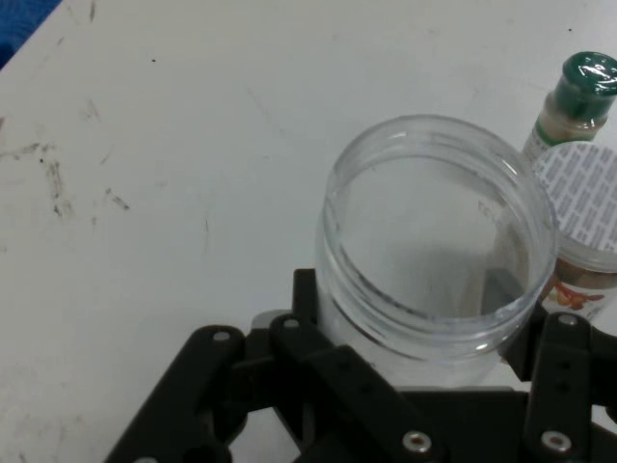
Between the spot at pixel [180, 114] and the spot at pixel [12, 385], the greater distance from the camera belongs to the spot at pixel [180, 114].
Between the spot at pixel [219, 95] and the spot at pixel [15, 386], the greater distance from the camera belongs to the spot at pixel [219, 95].
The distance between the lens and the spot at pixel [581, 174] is 26.3 cm.
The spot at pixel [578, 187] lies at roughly 25.9 cm from the camera.
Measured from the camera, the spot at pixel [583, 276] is 25.8 cm away.
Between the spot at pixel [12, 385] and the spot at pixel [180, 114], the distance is 22.5 cm.
